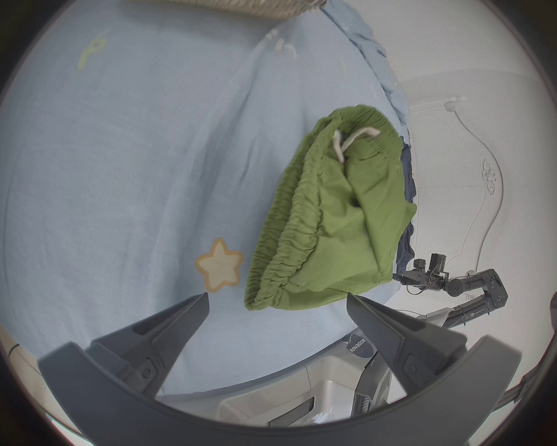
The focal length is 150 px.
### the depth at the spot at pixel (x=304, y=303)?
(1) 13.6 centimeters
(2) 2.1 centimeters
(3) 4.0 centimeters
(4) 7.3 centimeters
1

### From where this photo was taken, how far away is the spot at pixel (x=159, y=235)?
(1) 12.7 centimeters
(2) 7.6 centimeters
2

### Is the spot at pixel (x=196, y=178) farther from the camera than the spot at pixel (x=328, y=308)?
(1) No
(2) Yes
1

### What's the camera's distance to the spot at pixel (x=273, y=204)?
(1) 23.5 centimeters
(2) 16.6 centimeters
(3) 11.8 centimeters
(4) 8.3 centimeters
3

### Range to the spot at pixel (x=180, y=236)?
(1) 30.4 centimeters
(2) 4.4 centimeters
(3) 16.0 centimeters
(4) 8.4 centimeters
4

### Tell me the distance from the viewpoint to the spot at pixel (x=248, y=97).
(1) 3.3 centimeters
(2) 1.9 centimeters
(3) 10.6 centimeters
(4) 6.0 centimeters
3

